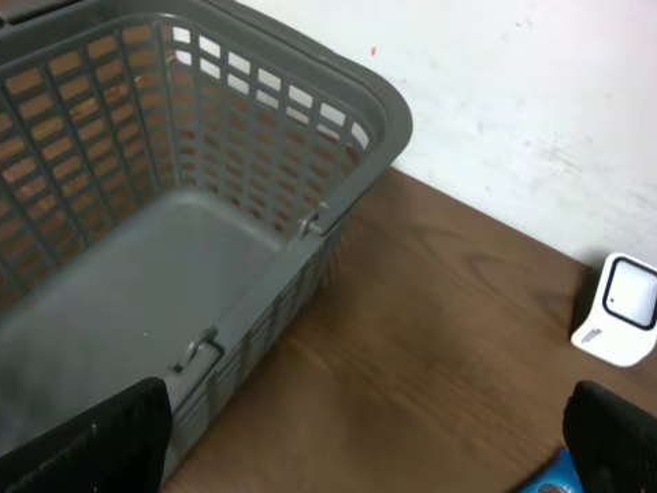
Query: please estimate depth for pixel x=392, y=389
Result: Approximately 50.4 centimeters.
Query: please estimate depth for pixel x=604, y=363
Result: Approximately 55.9 centimeters.
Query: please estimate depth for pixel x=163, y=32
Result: Approximately 44.2 centimeters.
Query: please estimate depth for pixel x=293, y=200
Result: Approximately 51.0 centimeters.
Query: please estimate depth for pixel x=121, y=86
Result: Approximately 45.3 centimeters.
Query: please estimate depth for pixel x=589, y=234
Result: Approximately 62.2 centimeters.
